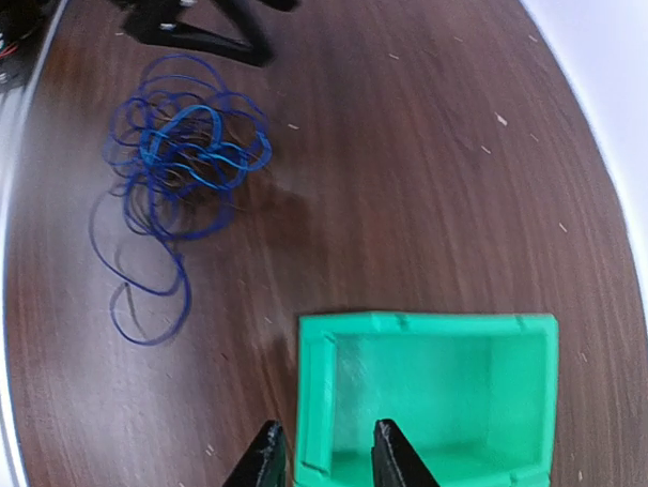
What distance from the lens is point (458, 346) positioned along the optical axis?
0.936ft

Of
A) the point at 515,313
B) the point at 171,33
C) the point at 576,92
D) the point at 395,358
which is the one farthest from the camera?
the point at 576,92

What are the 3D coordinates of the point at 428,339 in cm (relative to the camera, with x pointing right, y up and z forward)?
(8.6, -7.9, 28.3)

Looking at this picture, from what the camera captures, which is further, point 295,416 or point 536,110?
point 536,110

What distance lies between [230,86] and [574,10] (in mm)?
524

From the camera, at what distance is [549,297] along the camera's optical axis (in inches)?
12.40

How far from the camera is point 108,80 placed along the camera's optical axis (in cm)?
30.6

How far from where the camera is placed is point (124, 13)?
332mm

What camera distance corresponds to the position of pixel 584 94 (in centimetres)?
41.2

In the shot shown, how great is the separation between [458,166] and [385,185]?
0.083m

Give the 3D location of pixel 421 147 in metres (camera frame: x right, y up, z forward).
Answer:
(0.094, 0.093, 0.334)

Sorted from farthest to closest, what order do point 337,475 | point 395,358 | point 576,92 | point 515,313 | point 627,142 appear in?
point 576,92
point 627,142
point 515,313
point 395,358
point 337,475

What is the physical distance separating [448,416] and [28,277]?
0.385m

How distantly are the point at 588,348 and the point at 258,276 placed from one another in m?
0.350

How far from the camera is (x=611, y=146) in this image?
15.26 inches

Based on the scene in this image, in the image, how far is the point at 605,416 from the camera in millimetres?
291

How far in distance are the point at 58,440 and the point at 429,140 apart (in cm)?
43.8

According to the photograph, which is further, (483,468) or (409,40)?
(409,40)

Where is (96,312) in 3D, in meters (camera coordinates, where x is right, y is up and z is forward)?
(-0.184, -0.055, 0.251)

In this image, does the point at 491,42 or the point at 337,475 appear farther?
the point at 491,42

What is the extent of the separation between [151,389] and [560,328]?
381 mm

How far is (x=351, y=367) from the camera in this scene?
27.0cm

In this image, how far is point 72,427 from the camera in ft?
0.728
